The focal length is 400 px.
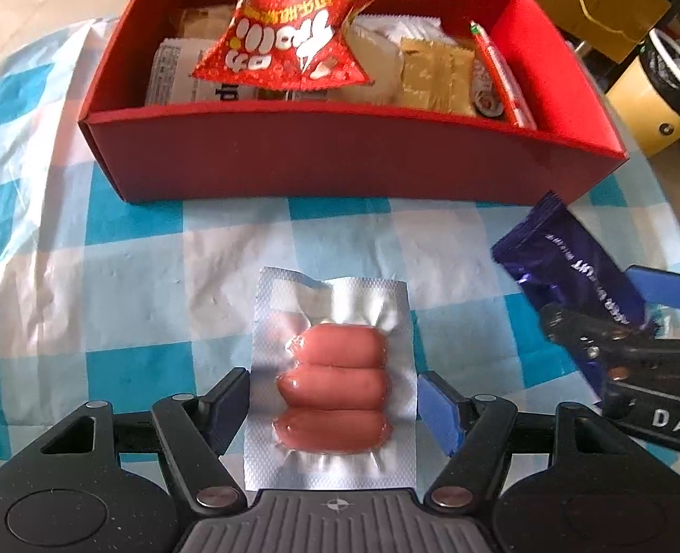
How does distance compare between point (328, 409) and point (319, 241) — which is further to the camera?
point (319, 241)

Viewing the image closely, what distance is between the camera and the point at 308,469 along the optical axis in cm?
13.6

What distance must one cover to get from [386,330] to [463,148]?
0.307 ft

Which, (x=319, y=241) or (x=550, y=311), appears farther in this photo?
(x=319, y=241)

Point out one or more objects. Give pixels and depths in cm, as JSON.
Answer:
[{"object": "red box", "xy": [338, 156], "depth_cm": 17.7}, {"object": "red snack bag", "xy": [285, 28], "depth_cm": 16.4}, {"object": "checked cloth", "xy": [45, 274], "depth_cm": 16.7}, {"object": "sausage pack", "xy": [333, 391], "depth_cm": 13.9}]

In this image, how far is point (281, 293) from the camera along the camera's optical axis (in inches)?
6.02

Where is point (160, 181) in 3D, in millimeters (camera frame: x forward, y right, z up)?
(176, -87, 46)

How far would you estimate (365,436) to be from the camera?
13.5 cm

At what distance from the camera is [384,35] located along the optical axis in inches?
9.78

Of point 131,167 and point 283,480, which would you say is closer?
point 283,480

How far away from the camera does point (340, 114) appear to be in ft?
0.491

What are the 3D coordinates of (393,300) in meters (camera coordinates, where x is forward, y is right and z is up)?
(0.162, 0.022, -0.010)

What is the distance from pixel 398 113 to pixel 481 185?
82 mm

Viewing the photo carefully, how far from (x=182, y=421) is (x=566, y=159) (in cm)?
21.3

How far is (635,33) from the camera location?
579 millimetres

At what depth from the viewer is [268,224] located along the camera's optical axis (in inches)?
7.87

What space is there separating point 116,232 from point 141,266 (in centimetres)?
2.5

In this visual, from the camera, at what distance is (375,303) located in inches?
6.31
